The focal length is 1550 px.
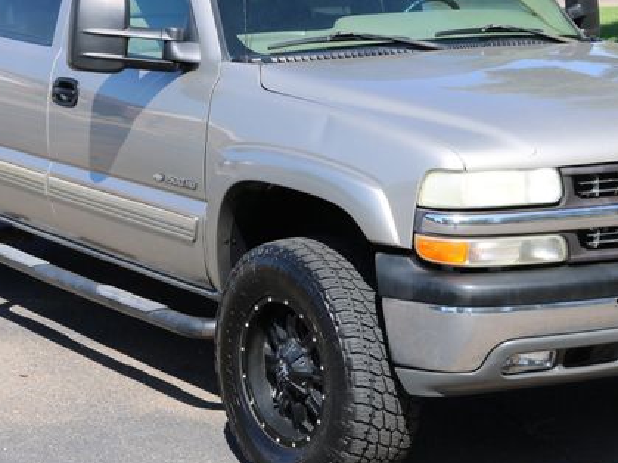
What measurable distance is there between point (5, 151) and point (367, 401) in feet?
8.47

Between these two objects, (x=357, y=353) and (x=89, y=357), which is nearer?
(x=357, y=353)

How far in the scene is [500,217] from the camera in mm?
4517

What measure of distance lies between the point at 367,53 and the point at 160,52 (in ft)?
2.61

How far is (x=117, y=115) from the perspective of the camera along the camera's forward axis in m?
5.86

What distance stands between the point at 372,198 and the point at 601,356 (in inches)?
33.8

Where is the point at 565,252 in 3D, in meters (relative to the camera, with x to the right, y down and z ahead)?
(0.76, 0.06, 4.61)

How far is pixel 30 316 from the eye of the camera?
291 inches

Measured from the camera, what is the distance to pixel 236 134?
5269 mm

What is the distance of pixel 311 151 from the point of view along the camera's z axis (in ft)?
16.2

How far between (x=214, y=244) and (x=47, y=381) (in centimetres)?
129

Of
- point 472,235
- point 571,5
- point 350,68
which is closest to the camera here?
point 472,235

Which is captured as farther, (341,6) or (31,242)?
(31,242)

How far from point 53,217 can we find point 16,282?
1740 mm

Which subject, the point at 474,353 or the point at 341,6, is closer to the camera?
the point at 474,353

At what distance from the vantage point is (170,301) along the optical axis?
7.40 meters

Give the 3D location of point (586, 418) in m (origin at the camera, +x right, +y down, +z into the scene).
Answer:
(1.05, 0.71, 5.90)

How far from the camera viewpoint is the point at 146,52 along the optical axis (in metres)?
5.86

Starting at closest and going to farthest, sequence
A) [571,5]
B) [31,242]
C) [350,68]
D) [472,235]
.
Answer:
[472,235] < [350,68] < [571,5] < [31,242]

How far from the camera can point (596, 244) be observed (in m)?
4.67

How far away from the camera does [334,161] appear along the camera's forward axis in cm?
484

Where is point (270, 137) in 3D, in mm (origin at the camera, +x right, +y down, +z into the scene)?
(-127, -309, 5134)

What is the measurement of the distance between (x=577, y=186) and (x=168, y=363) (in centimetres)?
254
